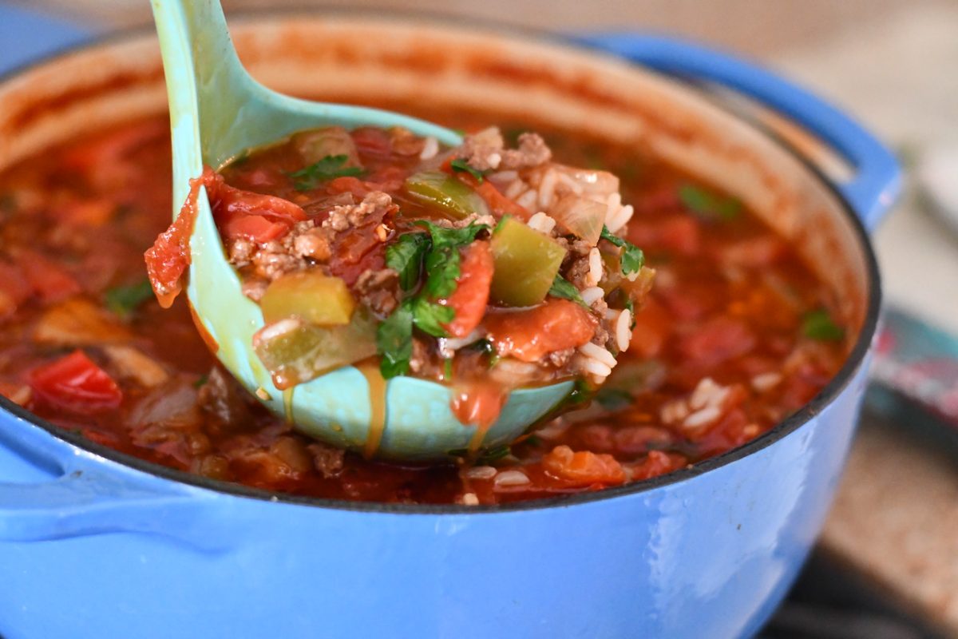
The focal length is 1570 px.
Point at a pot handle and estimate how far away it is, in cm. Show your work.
Pixel: (781, 99)
Edges: (576, 35), (899, 182)
Apparent size = √((899 − 576)² + (182 − 35)²) = 355 px
Actual size ≈ 11.1 cm
Depth = focal length × actual size ÷ apparent size = 1570 × 11.1 ÷ 355 = 49.1 cm
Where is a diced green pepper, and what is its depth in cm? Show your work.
Pixel: (312, 347)
Edges: (259, 356), (374, 336)
Apparent size = √((374 − 259)² + (356 − 336)²) = 117 px
Actual size ≈ 2.5 cm
Depth = focal length × actual size ÷ apparent size = 1570 × 2.5 ÷ 117 = 33.5 cm
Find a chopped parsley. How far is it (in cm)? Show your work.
Pixel: (427, 297)
Edges: (387, 378), (446, 228)
Apparent size = √((446 − 387)² + (378 − 228)²) = 161 px
Actual size ≈ 3.4 cm
Depth = focal length × actual size ÷ apparent size = 1570 × 3.4 ÷ 161 = 33.2 cm
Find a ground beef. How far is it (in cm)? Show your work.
Pixel: (359, 211)
Edges: (322, 225), (392, 198)
Apparent size = √((392 − 322)² + (225 − 198)²) = 75 px
Actual size ≈ 1.6 cm
Depth = focal length × actual size ÷ apparent size = 1570 × 1.6 ÷ 75 = 33.5 cm
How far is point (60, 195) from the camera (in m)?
0.48
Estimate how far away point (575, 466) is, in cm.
37.2
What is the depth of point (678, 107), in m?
0.52
